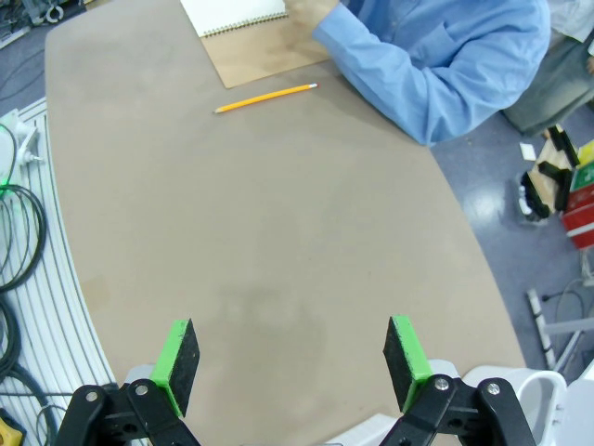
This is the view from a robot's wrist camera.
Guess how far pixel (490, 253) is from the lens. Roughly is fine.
It's roughly 1.52 metres from the lens.
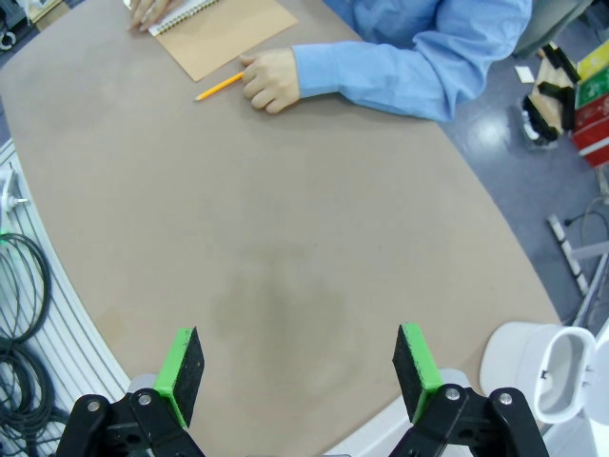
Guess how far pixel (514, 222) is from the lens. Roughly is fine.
It's roughly 1.47 metres from the lens.
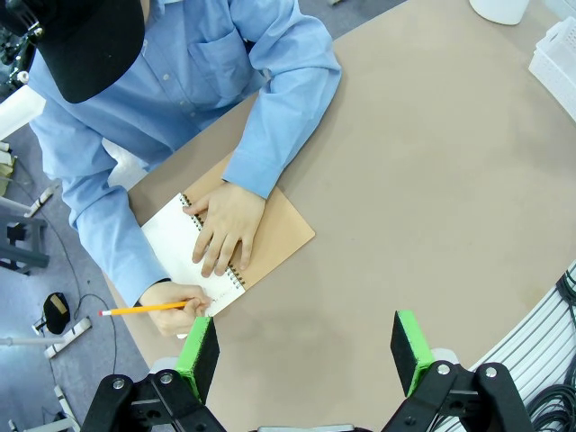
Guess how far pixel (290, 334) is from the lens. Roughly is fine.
It's roughly 0.47 metres from the lens.
